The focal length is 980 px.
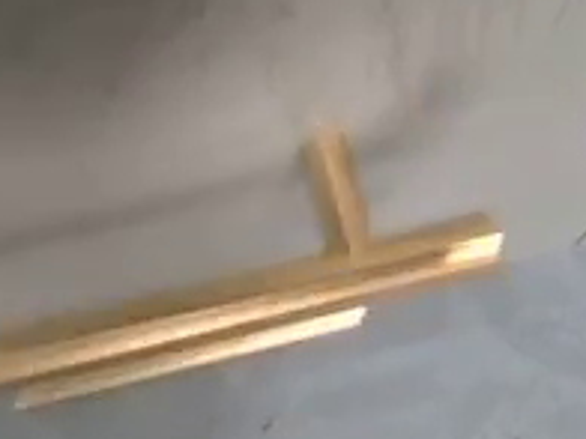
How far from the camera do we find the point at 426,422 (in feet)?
2.146

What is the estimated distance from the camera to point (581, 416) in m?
0.654

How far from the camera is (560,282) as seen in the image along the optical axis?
0.673 m

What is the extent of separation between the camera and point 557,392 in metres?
0.657
